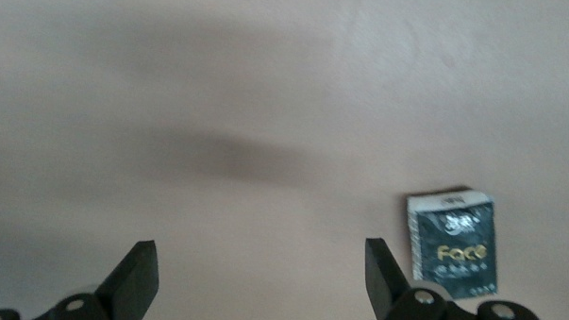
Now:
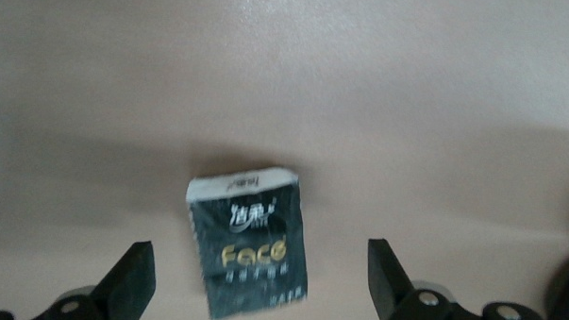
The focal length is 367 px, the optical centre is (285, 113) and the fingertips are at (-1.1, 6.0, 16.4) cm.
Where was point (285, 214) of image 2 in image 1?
[485, 224]
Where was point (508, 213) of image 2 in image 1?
out of view
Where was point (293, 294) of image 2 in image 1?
[488, 288]
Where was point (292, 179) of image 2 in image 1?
[489, 199]
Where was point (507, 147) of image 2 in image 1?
out of view
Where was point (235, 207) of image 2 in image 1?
[449, 217]
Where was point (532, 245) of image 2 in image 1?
out of view
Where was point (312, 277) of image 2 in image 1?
[503, 274]
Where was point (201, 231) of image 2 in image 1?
[423, 233]
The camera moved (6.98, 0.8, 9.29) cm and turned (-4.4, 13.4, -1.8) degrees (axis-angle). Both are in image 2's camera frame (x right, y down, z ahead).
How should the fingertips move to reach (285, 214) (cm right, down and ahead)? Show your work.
Same point in image 1: (485, 224)
Lens distortion: small
With the camera's turn undone = (485, 224) rotated by (4.4, -13.4, 1.8) degrees = (379, 190)
Disparity in x = 379 - 285 = 94 px
Pixels from centre = 379 - 285 = 94 px
Depth = (focal length * move right - pixels from centre * move ahead) / disparity = (367 * 6.98 - 94 * 9.29) / 94 = (2561.66 - 873.26) / 94 = 1688.4 / 94 = 18.0 cm
Right of the camera = (x - centre x) * depth / focal length = (285 - 285) * 18.0 / 367 = 0.0 cm
Down from the camera = (y - centre y) * depth / focal length = (214 - 113) * 18.0 / 367 = 5.0 cm
Offset = (right, down, depth) - fingertips = (0.0, 5.0, 18.0) - (-1.1, 6.0, 16.4) = (1.1, -1.0, 1.6) cm
Between the fingers? no
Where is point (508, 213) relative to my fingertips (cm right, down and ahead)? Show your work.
Same point in image 1: out of view, so can't triangulate
Depth ≈ 23.9 cm
Right of the camera ≈ 14.7 cm
Down from the camera ≈ 6.6 cm
Offset = (right, down, depth) - fingertips = (14.7, 6.6, 23.9) - (-1.1, 6.0, 16.4) = (15.8, 0.6, 7.5) cm
Between the fingers? no
